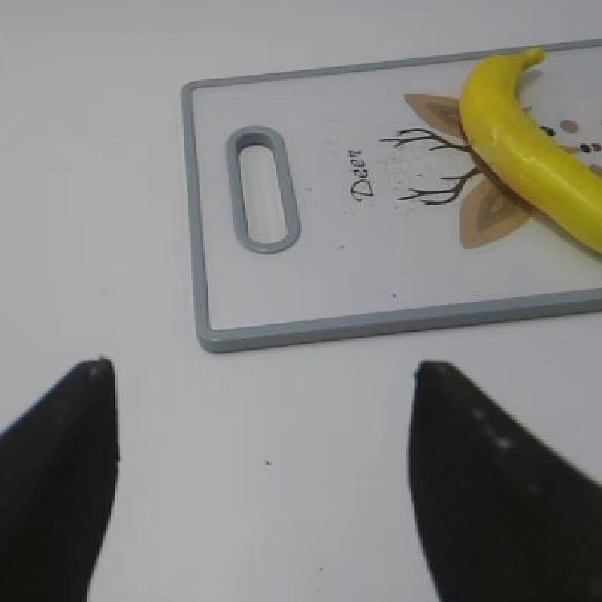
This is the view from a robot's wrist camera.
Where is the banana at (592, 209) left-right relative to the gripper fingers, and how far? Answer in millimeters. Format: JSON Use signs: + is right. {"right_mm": 183}
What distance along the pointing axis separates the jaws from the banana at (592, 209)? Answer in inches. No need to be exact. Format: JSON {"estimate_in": 11}
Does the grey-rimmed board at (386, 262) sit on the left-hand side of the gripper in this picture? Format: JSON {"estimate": false}
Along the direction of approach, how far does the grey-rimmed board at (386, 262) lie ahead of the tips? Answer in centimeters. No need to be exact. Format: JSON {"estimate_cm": 29}
